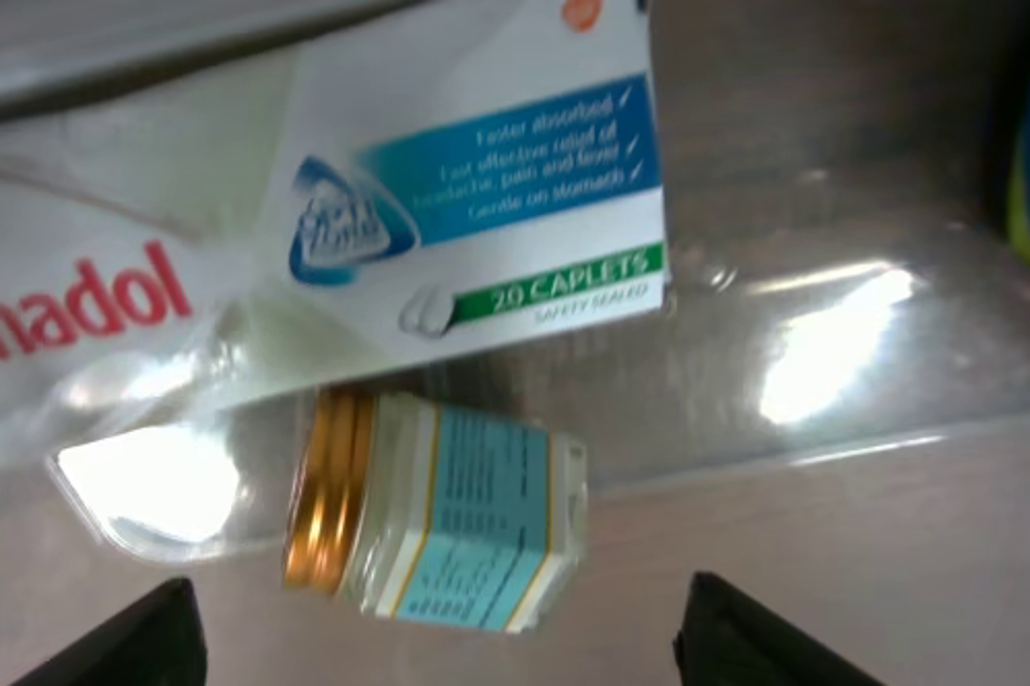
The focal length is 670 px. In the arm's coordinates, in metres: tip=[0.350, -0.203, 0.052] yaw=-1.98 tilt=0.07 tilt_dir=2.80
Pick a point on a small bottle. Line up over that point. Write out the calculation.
Small bottle: at (438, 503)
Spot straight below the gripper: (443, 516)
Gap right in the image ≈ 0.000 m
Gap up in the image ≈ 0.001 m
Image right, in the arm's axes = (cos(yaw), sin(yaw)) = (cos(-1.98), sin(-1.98)) = (-0.398, -0.917)
Image up, in the arm's axes = (-sin(yaw), cos(yaw)) = (0.917, -0.398)
Move = gap right × image right + gap up × image up = 0.000 × (-0.398, -0.917) + 0.001 × (0.917, -0.398) = (0.001, 0.000) m
New position = tip + move = (0.350, -0.203) + (0.001, 0.000) = (0.351, -0.203) m
Length of the move = √(0.001² + 0.000²) = 0.001 m
Already lined up (within 0.02 m)? 0.001 < 0.02, so yes
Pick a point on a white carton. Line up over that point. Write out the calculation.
White carton: at (356, 207)
Spot straight below the gripper: (443, 516)
Gap right in the image ≈ -0.012 m
Gap up in the image ≈ 0.052 m
Image right, in the arm's axes = (cos(yaw), sin(yaw)) = (cos(-1.98), sin(-1.98)) = (-0.398, -0.917)
Image up, in the arm's axes = (-sin(yaw), cos(yaw)) = (0.917, -0.398)
Move = gap right × image right + gap up × image up = -0.012 × (-0.398, -0.917) + 0.052 × (0.917, -0.398) = (0.052, -0.010) m
New position = tip + move = (0.350, -0.203) + (0.052, -0.010) = (0.402, -0.213) m
Length of the move = √(0.052² + (-0.010)²) = 0.053 m
Already lined up (within 0.02 m)? 0.053 ≥ 0.02, so no
